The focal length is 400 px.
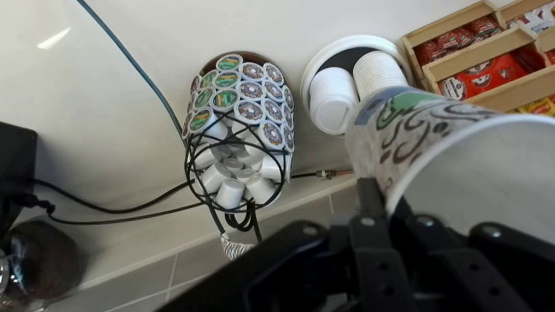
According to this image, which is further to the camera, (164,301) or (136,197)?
(136,197)

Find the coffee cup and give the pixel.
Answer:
[472,157]

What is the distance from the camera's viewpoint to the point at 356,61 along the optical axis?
0.778 m

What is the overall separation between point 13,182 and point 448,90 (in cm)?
87.4

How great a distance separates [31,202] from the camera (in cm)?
94.1

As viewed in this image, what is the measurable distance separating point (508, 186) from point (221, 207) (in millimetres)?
529

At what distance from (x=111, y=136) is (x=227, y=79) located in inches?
14.08

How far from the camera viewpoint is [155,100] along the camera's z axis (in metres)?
0.848

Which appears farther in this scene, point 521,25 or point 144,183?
point 144,183

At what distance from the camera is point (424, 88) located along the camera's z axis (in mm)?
724

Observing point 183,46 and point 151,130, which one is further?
point 151,130

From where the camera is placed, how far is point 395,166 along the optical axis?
149mm

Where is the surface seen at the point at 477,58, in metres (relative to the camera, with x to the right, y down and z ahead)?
(0.324, -0.158, 0.636)

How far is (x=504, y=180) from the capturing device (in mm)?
191

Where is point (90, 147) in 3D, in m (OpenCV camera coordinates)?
(-0.415, -0.019, 0.920)

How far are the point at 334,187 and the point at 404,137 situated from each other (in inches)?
28.00

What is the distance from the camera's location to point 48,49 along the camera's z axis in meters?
0.778

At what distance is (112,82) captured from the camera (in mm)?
822
